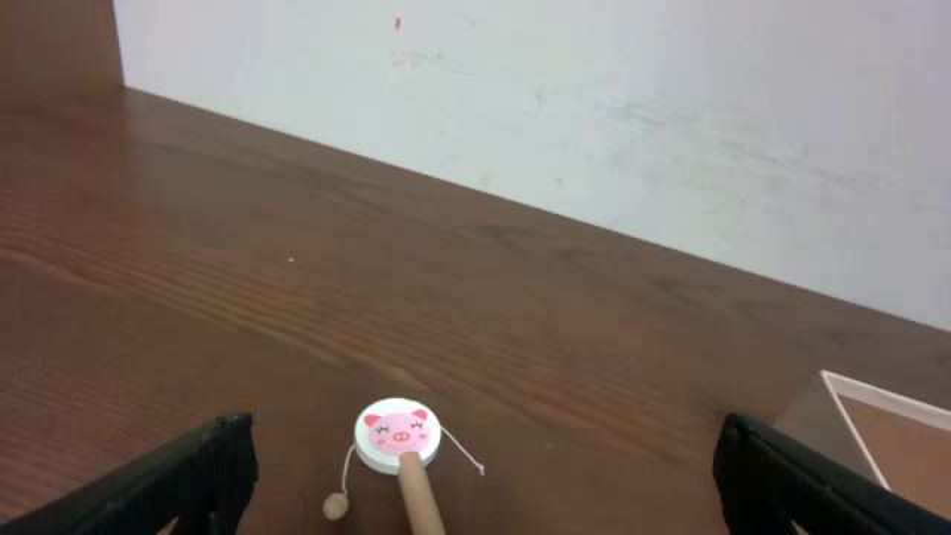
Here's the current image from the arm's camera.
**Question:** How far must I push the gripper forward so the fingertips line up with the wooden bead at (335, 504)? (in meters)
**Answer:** About 0.091 meters.

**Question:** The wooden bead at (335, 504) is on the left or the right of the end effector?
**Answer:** Left.

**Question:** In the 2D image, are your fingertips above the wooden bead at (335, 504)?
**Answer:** Yes.

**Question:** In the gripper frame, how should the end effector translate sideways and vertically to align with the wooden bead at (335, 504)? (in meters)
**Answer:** 0.071 meters left / 0.137 meters down.

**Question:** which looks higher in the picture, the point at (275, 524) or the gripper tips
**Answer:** The gripper tips.

